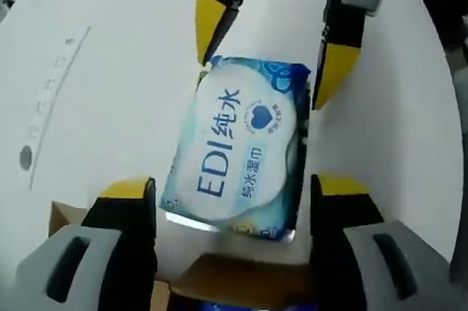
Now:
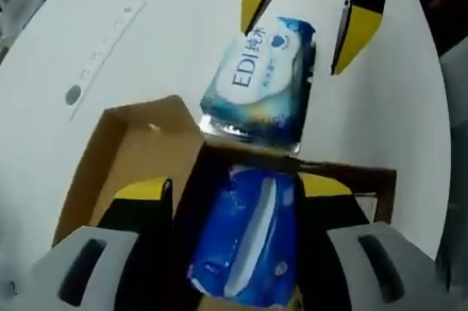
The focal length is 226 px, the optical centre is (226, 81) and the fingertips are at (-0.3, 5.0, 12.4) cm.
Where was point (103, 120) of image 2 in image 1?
[53, 214]
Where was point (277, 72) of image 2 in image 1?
[263, 172]
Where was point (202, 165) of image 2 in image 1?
[175, 306]
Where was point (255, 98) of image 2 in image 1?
[233, 212]
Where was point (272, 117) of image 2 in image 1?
[260, 230]
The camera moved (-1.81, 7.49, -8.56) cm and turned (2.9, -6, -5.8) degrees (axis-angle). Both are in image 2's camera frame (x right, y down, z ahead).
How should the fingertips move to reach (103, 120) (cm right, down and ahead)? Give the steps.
Same point in image 1: (53, 214)
Lens distortion: too large to triangulate
Depth by eye ≈ 24.4 cm
Right of the camera ≈ -15.1 cm
Down from the camera ≈ 4.8 cm
Offset = (right, down, depth) − fingertips = (-15.1, 4.8, 24.4) − (-0.3, 5.0, 12.4) = (-14.8, -0.2, 12.0) cm
If I closed now, would that point be between the fingertips? no
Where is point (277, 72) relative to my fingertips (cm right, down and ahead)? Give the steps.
Same point in image 1: (263, 172)
Lens distortion: small
With the camera's turn undone = (263, 172) rotated by (-2.9, 6, 5.8) degrees = (278, 192)
Shift in y = 192 − 72 = 120 px
Pixels from centre = 192 − 81 = 111 px
Depth = (focal length × move down − pixels from centre × move ahead) ÷ shift = (226 × 7.49 − 111 × (-8.56)) ÷ 120 = (1692.74 − (-950.16)) ÷ 120 = 2642.9 ÷ 120 = 22.0 cm
Right of the camera = (x − centre x) × depth ÷ focal length = (277 − 226) × 22.0 ÷ 226 = 5.0 cm
Down from the camera = (y − centre y) × depth ÷ focal length = (72 − 81) × 22.0 ÷ 226 = -0.9 cm
Offset = (right, down, depth) − fingertips = (5.0, -0.9, 22.0) − (-0.3, 5.0, 12.4) = (5.3, -5.9, 9.6) cm
If I closed now, would that point be between the fingertips? no
